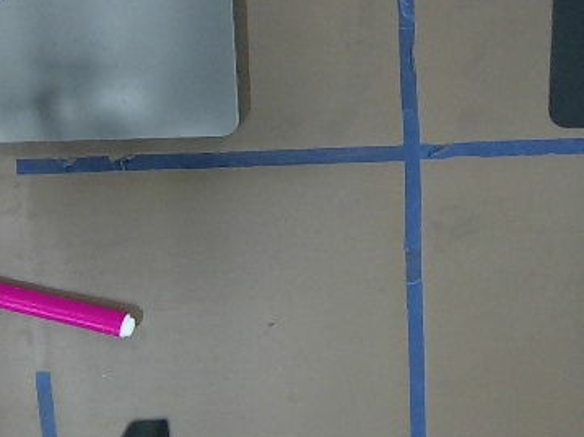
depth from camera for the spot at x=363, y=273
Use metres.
0.488m
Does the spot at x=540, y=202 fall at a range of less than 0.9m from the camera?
Yes
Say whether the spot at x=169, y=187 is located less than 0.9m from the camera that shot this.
Yes
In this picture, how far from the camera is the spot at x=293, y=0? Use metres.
0.451m
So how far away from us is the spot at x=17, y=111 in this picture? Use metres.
0.476m
